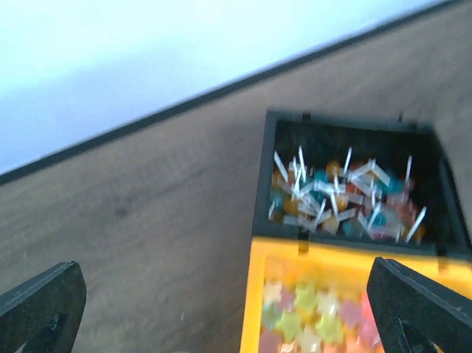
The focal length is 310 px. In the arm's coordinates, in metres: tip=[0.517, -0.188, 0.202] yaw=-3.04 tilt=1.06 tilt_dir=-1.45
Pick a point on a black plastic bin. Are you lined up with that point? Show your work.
Black plastic bin: at (325, 137)
Spot straight below the gripper: (232, 344)
Error right in the picture ≈ 0.089 m
Error up in the picture ≈ 0.160 m
Picture right, in the arm's axes = (cos(yaw), sin(yaw)) = (cos(-3.04), sin(-3.04)) = (-0.995, -0.101)
Picture up, in the arm's axes = (-sin(yaw), cos(yaw)) = (0.101, -0.995)
Move = error right × picture right + error up × picture up = 0.089 × (-0.995, -0.101) + 0.160 × (0.101, -0.995) = (-0.072, -0.168) m
Goal = tip + move = (0.517, -0.188) + (-0.072, -0.168) = (0.445, -0.356) m
Distance to move = √((-0.072)² + (-0.168)²) = 0.183 m
Lined up (within 0.02 m)? 0.183 ≥ 0.02, so no
